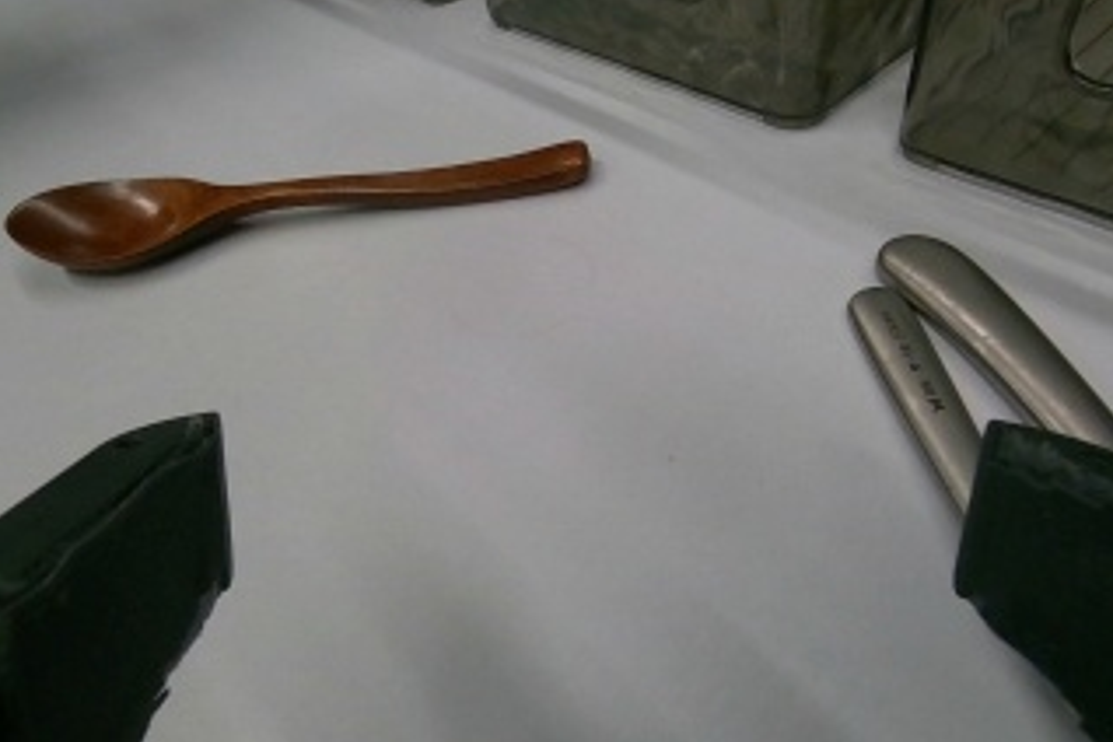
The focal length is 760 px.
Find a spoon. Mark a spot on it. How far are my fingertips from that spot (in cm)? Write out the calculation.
Where the fingertips would meet: at (573, 426), depth ≈ 11.2 cm
Spoon: at (103, 225), depth ≈ 23.4 cm
Ahead = object depth − fingertip depth = 23.4 − 11.2 = 12.2 cm
Right of the fingertips ≈ -13.5 cm
Down from the fingertips ≈ -5.5 cm
Total distance = √(ahead² + right² + down²) = √(12.2² + (-13.5)² + (-5.5)²) = 19.0 cm
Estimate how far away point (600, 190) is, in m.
0.22
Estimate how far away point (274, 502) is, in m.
0.17
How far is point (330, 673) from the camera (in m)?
0.14
